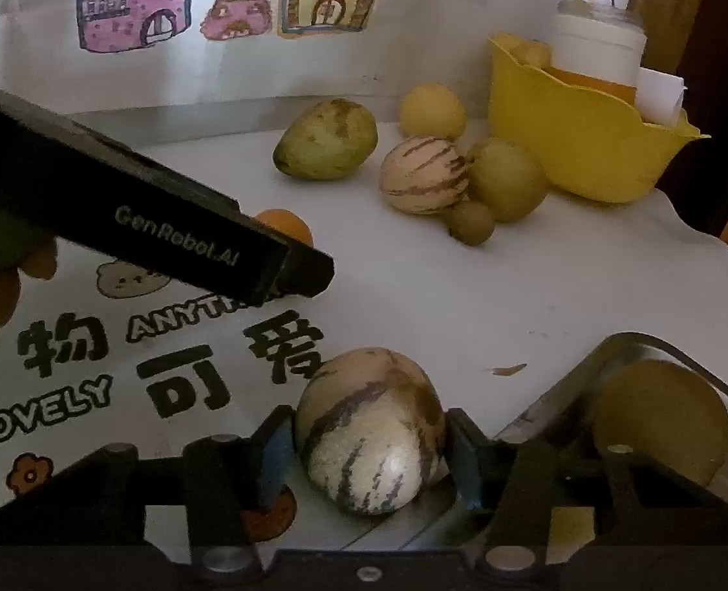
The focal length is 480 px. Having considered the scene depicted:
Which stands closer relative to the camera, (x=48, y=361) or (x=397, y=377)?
(x=397, y=377)

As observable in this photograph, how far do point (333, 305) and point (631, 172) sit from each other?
0.884 feet

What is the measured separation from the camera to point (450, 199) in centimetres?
28.1

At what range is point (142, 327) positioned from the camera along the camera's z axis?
0.622ft

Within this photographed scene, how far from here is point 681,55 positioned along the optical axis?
1.212 ft

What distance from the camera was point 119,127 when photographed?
0.934 feet

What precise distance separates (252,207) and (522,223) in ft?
0.596

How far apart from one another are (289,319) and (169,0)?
0.215 m

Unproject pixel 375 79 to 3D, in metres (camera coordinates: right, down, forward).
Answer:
(0.009, -0.180, 0.377)

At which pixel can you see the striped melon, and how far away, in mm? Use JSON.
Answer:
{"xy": [370, 432], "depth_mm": 130}

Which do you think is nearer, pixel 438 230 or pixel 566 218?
pixel 438 230

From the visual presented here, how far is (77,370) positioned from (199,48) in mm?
218

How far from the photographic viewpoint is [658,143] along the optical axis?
303 millimetres

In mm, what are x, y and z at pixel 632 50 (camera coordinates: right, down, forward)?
(214, -198, 307)

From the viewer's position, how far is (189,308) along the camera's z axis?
204 mm

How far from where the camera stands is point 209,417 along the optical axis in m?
0.165

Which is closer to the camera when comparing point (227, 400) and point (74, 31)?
point (227, 400)

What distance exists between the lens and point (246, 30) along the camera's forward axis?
282mm
